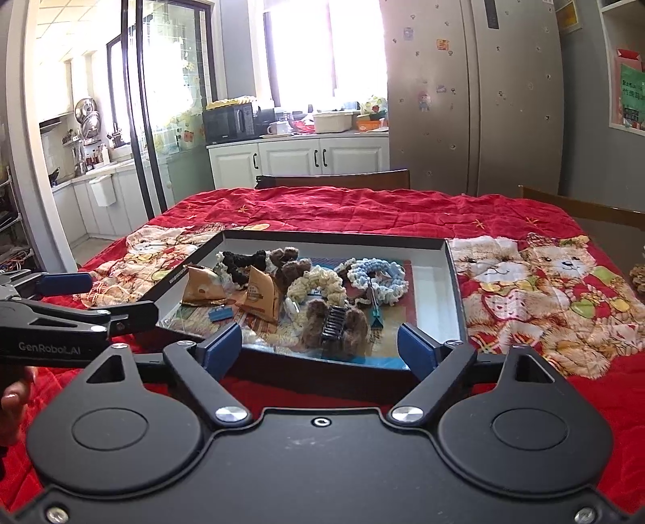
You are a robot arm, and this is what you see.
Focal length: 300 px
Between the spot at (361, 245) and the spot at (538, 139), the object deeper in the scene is the spot at (538, 139).
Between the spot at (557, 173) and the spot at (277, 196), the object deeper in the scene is the spot at (557, 173).
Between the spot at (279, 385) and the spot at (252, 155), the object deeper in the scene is the spot at (252, 155).
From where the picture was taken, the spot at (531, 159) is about 113 centimetres away.
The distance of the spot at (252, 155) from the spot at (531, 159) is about 174 centimetres.
